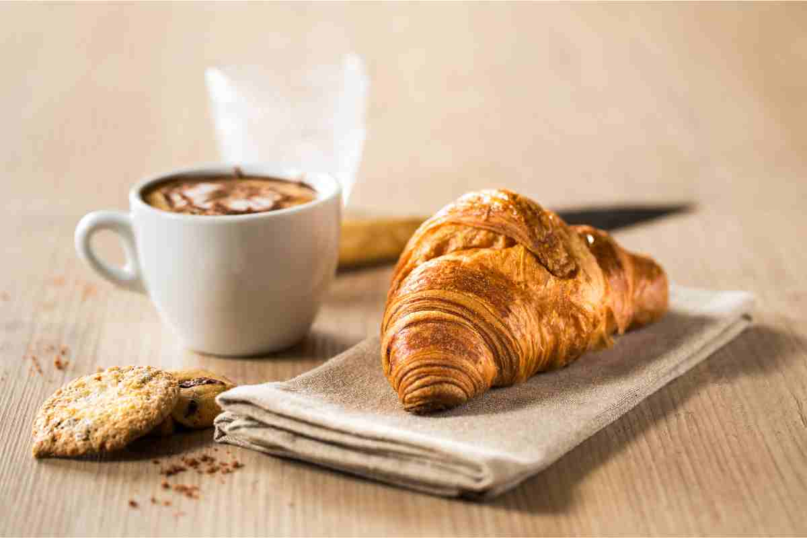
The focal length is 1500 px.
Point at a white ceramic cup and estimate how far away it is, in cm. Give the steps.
Location: (227, 263)
Edges: (77, 251), (334, 269)
Apparent size = sqrt((334 - 77)**2 + (269 - 251)**2) = 258 px
True size ~ 10.9 cm
Depth = focal length * true size / apparent size = 1500 * 10.9 / 258 = 63.4 cm
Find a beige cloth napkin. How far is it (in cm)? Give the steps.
Location: (485, 424)
Edges: (219, 440), (748, 323)
Apparent size = sqrt((748 - 219)**2 + (440 - 323)**2) = 542 px
True size ~ 20.1 cm
Depth = focal length * true size / apparent size = 1500 * 20.1 / 542 = 55.6 cm
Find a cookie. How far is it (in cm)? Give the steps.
Location: (103, 411)
Edges: (33, 439), (176, 382)
Apparent size = sqrt((176 - 33)**2 + (439 - 382)**2) = 154 px
True size ~ 5.7 cm
Depth = focal length * true size / apparent size = 1500 * 5.7 / 154 = 55.5 cm
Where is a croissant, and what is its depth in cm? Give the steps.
Location: (507, 298)
Edges: (380, 335), (652, 259)
Apparent size = sqrt((652 - 380)**2 + (335 - 259)**2) = 282 px
True size ~ 11.2 cm
Depth = focal length * true size / apparent size = 1500 * 11.2 / 282 = 59.6 cm
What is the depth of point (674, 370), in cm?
61.8
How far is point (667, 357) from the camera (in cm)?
62.5
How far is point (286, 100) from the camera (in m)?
0.81
